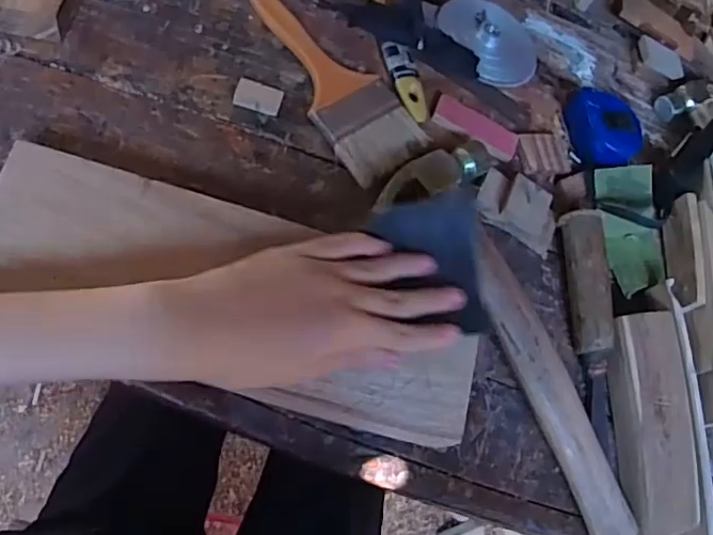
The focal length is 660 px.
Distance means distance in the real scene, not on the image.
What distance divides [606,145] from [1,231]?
45.7 cm

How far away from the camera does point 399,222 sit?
0.400 metres

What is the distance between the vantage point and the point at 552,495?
43.4 cm

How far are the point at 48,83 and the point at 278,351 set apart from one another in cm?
26.1

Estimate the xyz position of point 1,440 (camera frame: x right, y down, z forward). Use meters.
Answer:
(-0.658, 0.349, 1.090)

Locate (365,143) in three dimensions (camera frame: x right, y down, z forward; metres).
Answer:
(0.007, -0.087, 0.461)

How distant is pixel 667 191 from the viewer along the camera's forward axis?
520 mm

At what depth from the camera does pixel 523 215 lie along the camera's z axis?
0.475 meters

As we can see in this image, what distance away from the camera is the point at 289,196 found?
441 mm

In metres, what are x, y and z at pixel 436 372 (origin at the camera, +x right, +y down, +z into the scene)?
(0.049, 0.062, 0.385)

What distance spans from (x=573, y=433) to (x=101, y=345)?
1.024ft

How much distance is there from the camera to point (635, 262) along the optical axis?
514 mm

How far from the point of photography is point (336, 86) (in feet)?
1.541

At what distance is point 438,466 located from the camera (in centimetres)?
41.8

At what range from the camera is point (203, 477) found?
576mm
